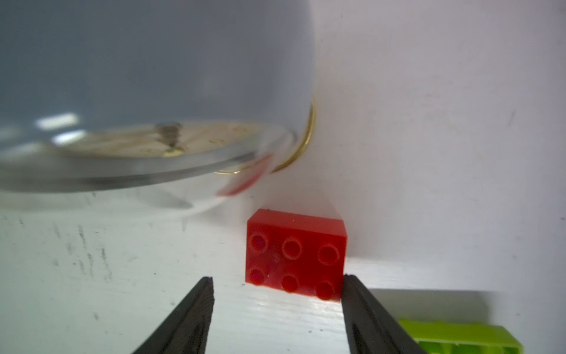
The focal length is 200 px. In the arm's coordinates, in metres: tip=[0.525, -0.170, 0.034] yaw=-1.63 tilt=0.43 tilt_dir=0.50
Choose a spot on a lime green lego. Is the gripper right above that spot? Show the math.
Lime green lego: at (443, 338)
Going straight down, the gripper lands at: (277, 289)
Error right in the picture ≈ 0.075 m
Error up in the picture ≈ -0.018 m
Picture right, in the arm's axes = (cos(yaw), sin(yaw)) = (cos(-1.63), sin(-1.63)) = (-0.059, -0.998)
Picture up, in the arm's axes = (-sin(yaw), cos(yaw)) = (0.998, -0.059)
Move = error right × picture right + error up × picture up = 0.075 × (-0.059, -0.998) + (-0.018) × (0.998, -0.059) = (-0.022, -0.074) m
Target = tip + move = (0.525, -0.170) + (-0.022, -0.074) = (0.503, -0.244) m
Length of the move = √((-0.022)² + (-0.074)²) = 0.077 m
Lined up (within 0.02 m)? 0.077 ≥ 0.02, so no
